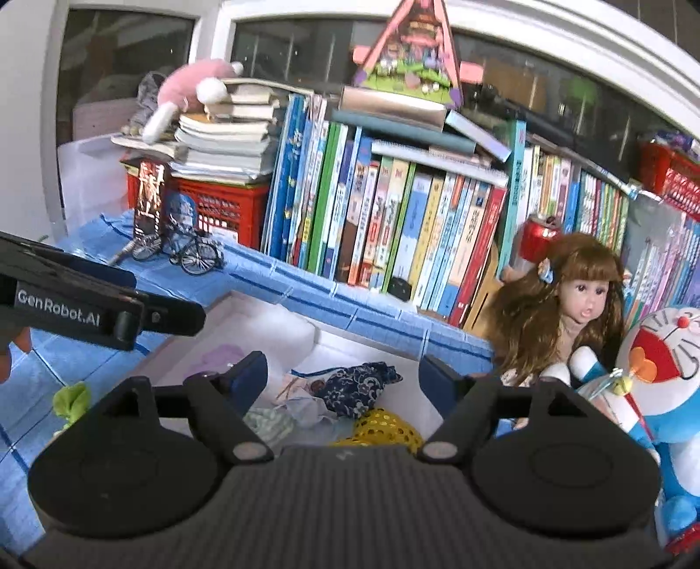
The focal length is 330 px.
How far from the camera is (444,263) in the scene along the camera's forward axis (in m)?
0.498

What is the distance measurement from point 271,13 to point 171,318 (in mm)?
763

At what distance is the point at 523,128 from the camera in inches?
14.82

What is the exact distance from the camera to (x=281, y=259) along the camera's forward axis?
552 mm

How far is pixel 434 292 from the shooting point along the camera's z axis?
0.523m

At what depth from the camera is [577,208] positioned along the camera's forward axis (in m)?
0.406

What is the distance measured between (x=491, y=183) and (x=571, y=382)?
0.939 feet

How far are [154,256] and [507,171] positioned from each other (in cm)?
58.7

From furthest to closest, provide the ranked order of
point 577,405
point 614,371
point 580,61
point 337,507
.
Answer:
1. point 580,61
2. point 614,371
3. point 577,405
4. point 337,507

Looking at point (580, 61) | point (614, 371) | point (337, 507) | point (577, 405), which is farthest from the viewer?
point (580, 61)

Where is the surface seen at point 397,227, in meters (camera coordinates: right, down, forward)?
(0.079, -0.081, 0.502)

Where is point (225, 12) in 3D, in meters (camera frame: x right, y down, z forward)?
(-0.310, -0.687, 0.584)

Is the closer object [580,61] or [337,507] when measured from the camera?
[337,507]

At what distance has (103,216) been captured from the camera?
556 millimetres

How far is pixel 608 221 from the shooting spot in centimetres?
38.9

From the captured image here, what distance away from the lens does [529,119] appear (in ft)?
1.271

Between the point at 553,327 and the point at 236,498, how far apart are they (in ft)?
1.325

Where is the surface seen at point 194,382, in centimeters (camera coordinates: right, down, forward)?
(-4.4, 3.0, 8.5)

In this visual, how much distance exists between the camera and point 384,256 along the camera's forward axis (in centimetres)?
52.9

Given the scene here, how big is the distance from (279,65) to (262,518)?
912 millimetres

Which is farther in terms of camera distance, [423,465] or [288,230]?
[288,230]

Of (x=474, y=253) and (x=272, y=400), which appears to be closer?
(x=272, y=400)

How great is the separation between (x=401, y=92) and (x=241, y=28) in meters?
0.528
